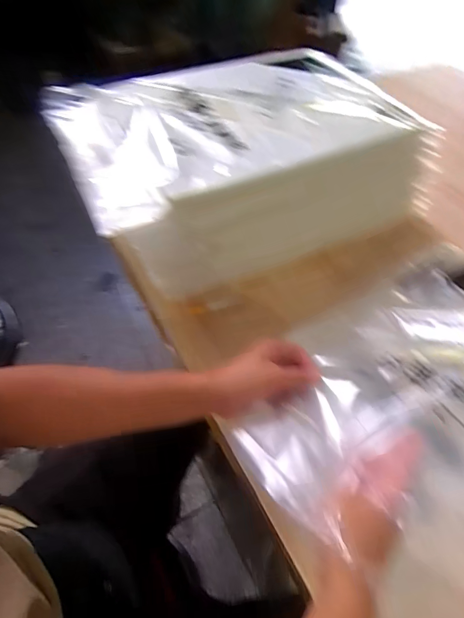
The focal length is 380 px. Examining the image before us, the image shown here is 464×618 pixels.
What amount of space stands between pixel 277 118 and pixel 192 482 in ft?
3.282

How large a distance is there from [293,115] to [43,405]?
488 mm

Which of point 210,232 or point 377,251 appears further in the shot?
point 377,251

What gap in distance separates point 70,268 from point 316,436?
1404 millimetres

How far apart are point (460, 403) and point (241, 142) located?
1.309ft

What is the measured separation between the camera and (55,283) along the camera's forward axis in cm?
155.2

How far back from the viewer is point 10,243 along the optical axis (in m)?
1.650

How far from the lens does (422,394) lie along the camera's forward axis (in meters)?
0.371

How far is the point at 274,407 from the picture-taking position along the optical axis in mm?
404

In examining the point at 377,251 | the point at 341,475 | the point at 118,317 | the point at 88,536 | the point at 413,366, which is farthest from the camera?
the point at 118,317

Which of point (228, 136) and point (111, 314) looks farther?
point (111, 314)

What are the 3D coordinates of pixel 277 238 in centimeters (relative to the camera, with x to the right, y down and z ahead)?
(6.9, -10.6, 56.4)

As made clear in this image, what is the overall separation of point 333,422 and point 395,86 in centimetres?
102.0

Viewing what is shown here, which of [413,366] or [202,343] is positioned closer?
[413,366]

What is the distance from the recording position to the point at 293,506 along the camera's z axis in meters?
0.314

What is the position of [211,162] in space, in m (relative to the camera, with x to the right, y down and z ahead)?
(-0.025, -0.181, 0.465)

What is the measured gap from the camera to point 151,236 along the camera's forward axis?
0.450 m

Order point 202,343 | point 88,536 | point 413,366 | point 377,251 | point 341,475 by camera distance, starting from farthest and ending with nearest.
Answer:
point 377,251, point 202,343, point 88,536, point 413,366, point 341,475

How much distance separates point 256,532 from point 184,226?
0.938 metres

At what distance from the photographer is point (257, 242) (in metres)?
0.561

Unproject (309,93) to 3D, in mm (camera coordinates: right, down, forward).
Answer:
(123, -343, 599)

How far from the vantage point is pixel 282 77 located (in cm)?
62.0

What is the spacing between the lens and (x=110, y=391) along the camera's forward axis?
0.392 m
